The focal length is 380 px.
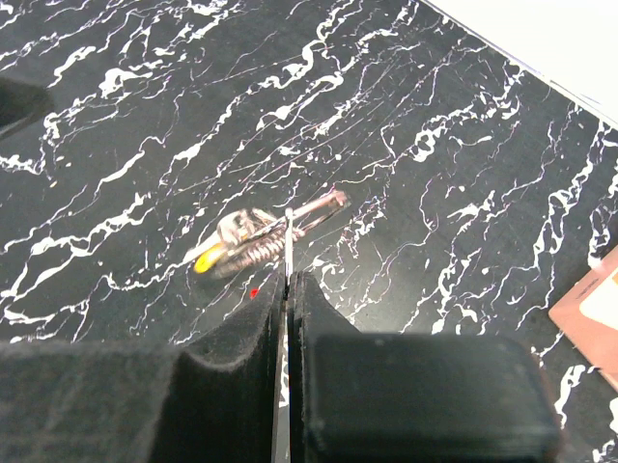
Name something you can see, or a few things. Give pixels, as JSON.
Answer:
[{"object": "keyring", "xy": [263, 251]}]

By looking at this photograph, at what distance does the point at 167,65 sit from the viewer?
1.392 ft

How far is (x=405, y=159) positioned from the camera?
1.343ft

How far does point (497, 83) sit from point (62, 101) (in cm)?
49.5

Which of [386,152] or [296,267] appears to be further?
[386,152]

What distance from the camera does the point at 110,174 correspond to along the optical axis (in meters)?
0.378

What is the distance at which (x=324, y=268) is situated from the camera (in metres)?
0.364

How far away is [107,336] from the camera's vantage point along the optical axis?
0.329 m

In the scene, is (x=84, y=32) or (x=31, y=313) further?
(x=84, y=32)

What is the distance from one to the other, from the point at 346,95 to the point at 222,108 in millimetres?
139

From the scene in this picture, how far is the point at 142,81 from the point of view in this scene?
0.415 meters

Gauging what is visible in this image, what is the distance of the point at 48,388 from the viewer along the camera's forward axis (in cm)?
3.2

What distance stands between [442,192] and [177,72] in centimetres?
32.0

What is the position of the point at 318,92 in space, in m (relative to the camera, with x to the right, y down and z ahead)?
(0.010, -0.162, 0.429)

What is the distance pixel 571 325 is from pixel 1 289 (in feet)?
1.699

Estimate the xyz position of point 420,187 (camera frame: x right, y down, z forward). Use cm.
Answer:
(11.7, -5.0, 40.0)

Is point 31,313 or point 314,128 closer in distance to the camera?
point 31,313

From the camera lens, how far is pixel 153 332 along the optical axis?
13.13 inches
